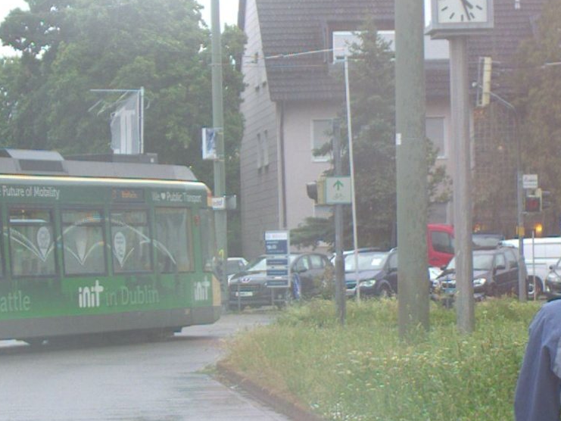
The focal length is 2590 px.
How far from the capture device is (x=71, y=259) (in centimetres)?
4429

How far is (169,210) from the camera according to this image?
156 feet

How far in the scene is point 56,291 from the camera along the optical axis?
43.6 meters

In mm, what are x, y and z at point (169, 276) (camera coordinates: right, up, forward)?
(-2029, -1198, 47381)

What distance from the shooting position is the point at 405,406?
20.0 metres

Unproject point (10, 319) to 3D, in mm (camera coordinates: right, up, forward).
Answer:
(-4412, -1763, 42237)

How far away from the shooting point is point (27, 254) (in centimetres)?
4273

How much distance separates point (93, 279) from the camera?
44715mm

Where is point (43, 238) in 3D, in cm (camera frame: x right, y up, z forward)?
(-399, -46, 4351)

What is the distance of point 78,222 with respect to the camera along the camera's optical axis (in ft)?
146

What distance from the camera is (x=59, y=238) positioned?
4381 centimetres

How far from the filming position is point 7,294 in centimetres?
4233
